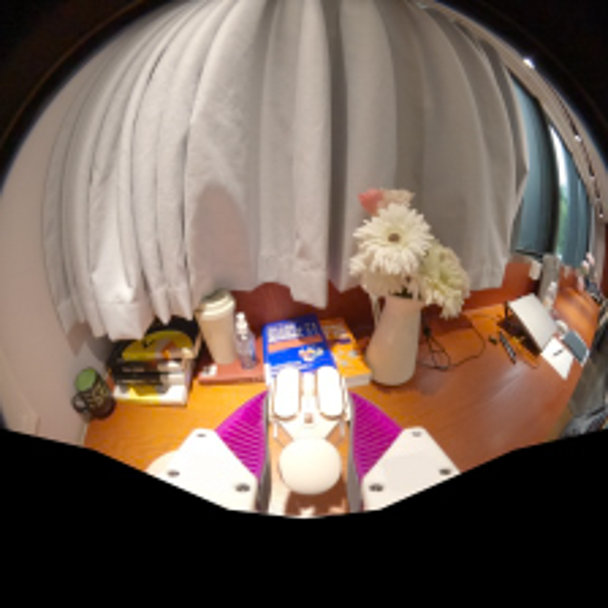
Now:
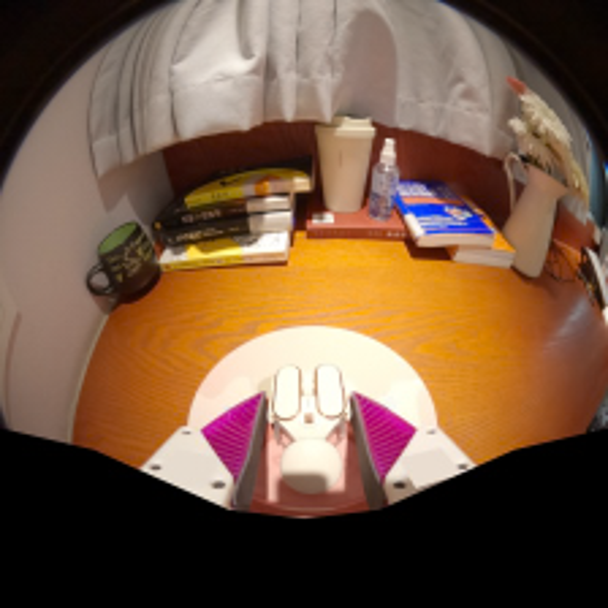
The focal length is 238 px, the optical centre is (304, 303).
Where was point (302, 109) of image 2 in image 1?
[174, 309]
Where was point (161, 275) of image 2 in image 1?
[116, 405]
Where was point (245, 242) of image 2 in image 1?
[161, 391]
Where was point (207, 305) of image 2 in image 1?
[143, 430]
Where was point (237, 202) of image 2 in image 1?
[152, 363]
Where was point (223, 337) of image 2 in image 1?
[153, 450]
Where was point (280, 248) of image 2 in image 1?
[179, 398]
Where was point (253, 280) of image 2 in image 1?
[167, 417]
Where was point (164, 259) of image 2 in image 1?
[116, 393]
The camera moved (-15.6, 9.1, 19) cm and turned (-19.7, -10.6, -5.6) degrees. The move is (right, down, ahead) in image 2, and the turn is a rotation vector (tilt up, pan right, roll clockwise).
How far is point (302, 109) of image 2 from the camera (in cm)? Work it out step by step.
In image 1: (174, 309)
Lens distortion: too large to triangulate
Depth ≈ 21.6 cm
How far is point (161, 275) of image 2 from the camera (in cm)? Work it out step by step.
In image 1: (116, 405)
Lens distortion: too large to triangulate
Depth ≈ 33.8 cm
